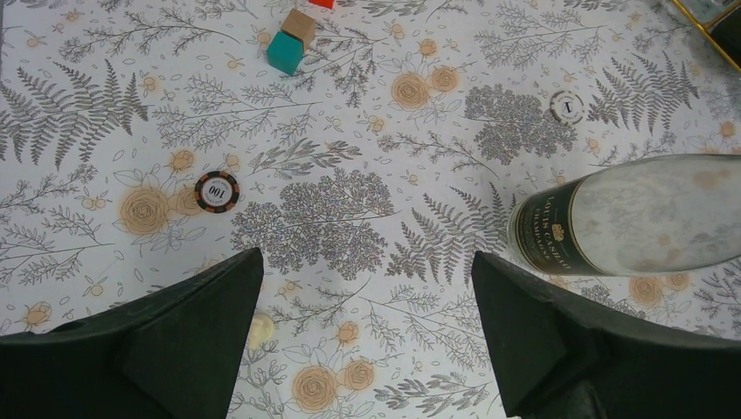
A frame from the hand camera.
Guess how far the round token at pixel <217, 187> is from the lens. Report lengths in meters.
The camera is 0.344 m from the round token at pixel <217, 187>.
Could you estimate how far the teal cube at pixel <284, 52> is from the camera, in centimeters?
Looks like 35.0 cm.
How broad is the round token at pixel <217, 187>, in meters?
Around 0.039 m, I'd say.
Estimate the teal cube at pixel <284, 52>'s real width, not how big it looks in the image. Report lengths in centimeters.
Approximately 3.1 cm.
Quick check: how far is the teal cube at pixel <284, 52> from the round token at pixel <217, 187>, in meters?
That's roughly 0.140 m.
